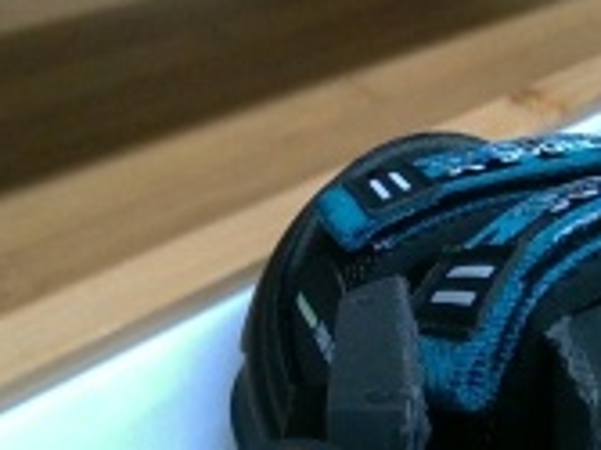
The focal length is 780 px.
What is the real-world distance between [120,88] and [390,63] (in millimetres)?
104

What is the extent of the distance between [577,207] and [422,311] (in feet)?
0.077

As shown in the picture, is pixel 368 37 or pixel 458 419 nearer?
pixel 458 419

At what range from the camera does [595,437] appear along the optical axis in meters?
0.070

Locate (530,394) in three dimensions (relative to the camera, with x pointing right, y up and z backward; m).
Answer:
(0.026, -0.019, -0.085)

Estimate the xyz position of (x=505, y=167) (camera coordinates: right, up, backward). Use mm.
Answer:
(37, 10, -138)

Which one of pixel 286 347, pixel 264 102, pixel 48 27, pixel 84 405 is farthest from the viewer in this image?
pixel 48 27

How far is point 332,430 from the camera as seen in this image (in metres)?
0.075

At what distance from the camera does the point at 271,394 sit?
0.416ft

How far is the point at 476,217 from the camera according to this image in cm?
12.7

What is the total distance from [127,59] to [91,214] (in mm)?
90

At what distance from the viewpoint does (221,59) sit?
0.312 metres

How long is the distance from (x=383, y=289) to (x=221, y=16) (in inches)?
10.28

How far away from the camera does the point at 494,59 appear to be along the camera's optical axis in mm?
325

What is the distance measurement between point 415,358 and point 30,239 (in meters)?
0.171

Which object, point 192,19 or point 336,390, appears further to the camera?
point 192,19

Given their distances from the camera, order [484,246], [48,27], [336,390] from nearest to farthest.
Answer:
[336,390] < [484,246] < [48,27]

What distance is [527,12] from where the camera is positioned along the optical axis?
360 mm

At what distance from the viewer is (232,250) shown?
0.735 feet

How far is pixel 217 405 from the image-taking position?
0.641 feet

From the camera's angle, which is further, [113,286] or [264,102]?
[264,102]

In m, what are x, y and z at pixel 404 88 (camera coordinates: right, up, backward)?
(0.041, 0.052, -0.303)

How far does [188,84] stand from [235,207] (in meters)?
0.071
